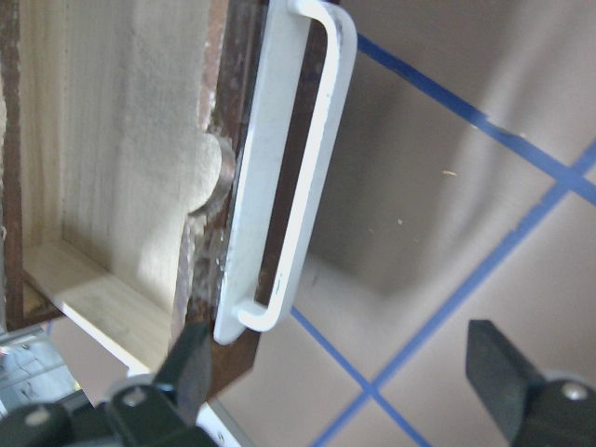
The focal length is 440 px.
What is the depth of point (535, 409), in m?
0.095
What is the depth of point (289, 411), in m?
0.452
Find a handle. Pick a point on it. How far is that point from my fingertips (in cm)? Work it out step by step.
Where the fingertips would meet: pixel (336, 327), depth: about 15.9 cm
Handle: pixel (286, 28), depth: about 18.0 cm
Forward = object depth - fingertip depth = 18.0 - 15.9 = 2.1 cm
Right of the fingertips: about -1.9 cm
Down from the fingertips: about -11.9 cm
Distance = sqrt(forward^2 + right^2 + down^2) = sqrt(2.1^2 + (-1.9)^2 + (-11.9)^2) = 12.2 cm
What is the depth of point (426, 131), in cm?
30.7
